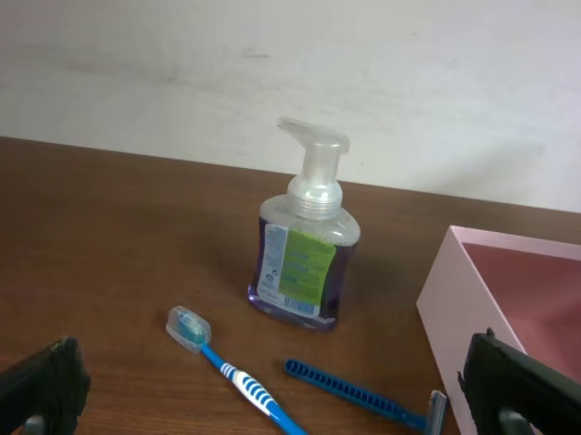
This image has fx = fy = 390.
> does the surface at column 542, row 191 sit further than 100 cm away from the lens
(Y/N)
N
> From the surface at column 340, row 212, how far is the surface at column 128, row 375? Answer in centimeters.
Around 19.5 cm, point to point.
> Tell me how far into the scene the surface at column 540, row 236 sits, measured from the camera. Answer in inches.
It's about 22.6 in away.
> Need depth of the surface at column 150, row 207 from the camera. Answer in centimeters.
It's about 48.1 cm away.
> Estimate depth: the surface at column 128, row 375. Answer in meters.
About 0.274 m from the camera.
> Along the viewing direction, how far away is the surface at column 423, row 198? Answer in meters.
The surface at column 423, row 198 sits about 0.628 m away.
